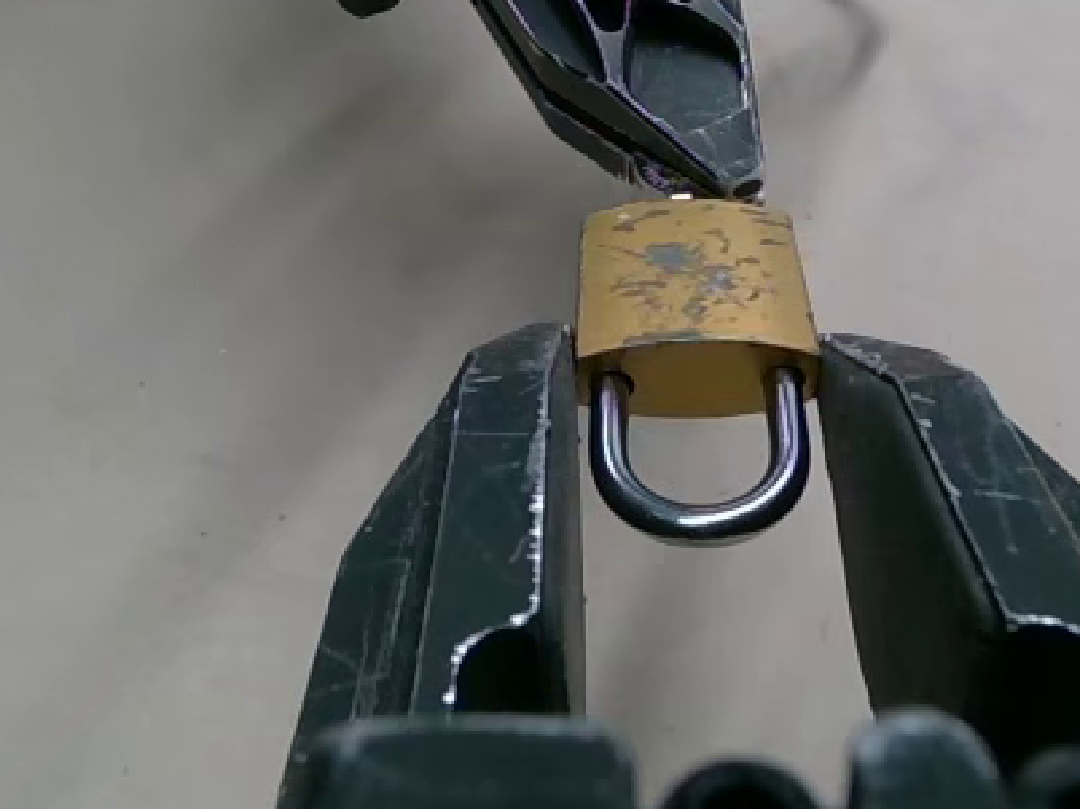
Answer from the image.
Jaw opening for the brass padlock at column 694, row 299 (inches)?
0.9 inches wide.
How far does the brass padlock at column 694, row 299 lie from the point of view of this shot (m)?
The brass padlock at column 694, row 299 sits about 0.098 meters away.
